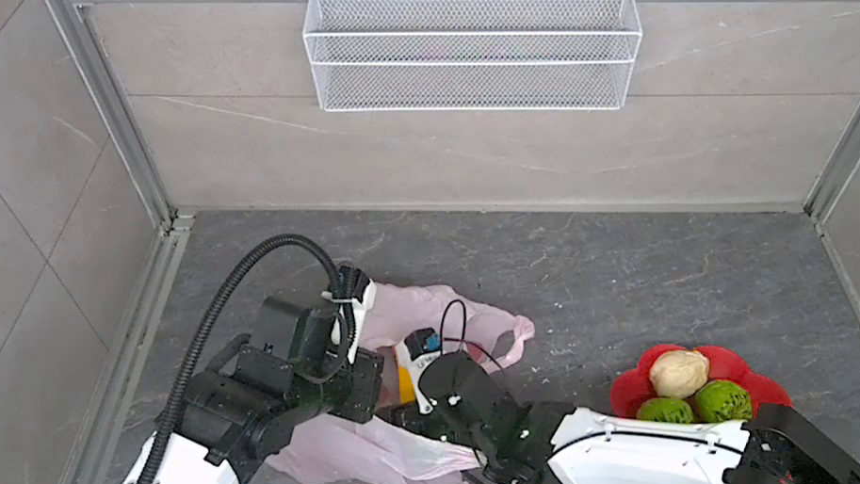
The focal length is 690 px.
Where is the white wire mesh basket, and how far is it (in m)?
(358, 59), 0.955 m
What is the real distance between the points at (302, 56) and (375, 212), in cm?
39.1
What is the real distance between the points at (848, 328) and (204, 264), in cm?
105.0
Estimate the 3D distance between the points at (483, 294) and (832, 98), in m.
0.639
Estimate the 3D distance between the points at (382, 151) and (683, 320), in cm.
56.8
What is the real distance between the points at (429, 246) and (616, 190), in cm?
35.6
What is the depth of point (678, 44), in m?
1.019
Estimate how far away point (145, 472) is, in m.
0.477
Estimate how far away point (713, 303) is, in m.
1.111
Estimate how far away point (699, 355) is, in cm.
95.8
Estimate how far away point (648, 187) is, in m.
1.243
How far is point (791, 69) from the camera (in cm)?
105.5
